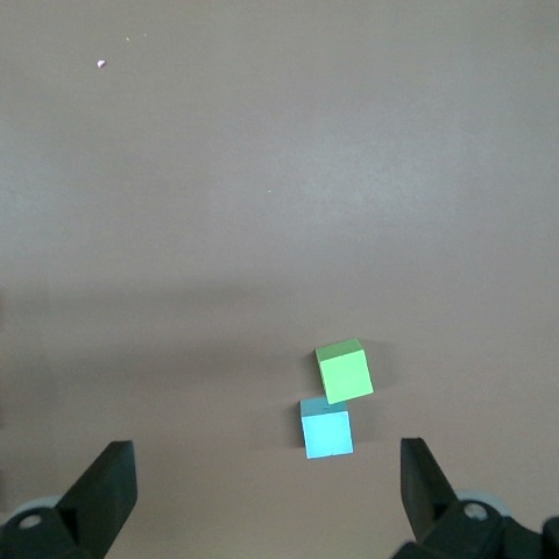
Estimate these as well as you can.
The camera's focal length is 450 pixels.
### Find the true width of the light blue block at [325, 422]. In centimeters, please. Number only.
6.2

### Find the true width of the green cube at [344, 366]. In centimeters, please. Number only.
6.1

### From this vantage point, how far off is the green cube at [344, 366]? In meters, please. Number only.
0.572

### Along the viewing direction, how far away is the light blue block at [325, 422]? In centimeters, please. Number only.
58.6

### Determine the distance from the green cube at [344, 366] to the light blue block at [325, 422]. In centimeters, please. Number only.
8.0

